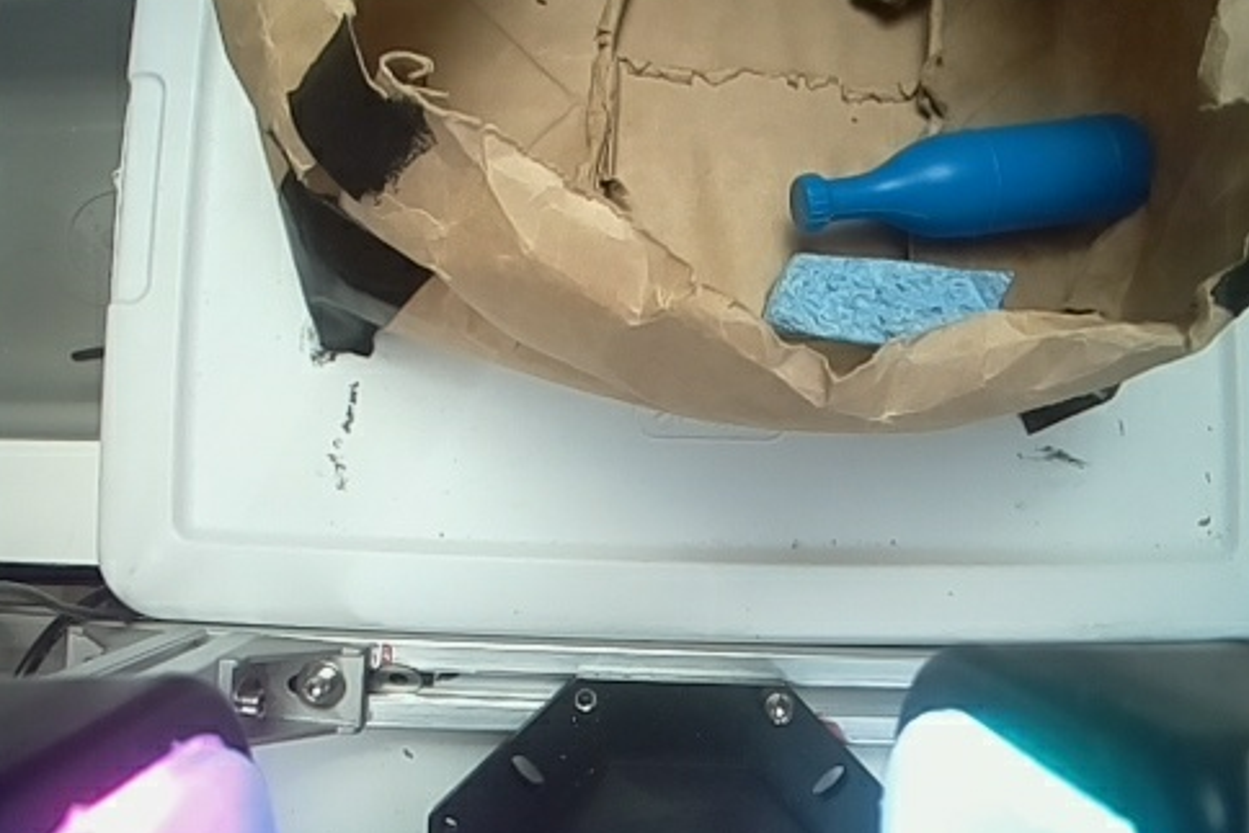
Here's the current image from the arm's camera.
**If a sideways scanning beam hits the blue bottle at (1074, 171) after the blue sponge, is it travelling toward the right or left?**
right

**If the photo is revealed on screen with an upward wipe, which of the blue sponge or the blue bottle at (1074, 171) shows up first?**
the blue sponge

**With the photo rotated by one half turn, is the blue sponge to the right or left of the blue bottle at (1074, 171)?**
right

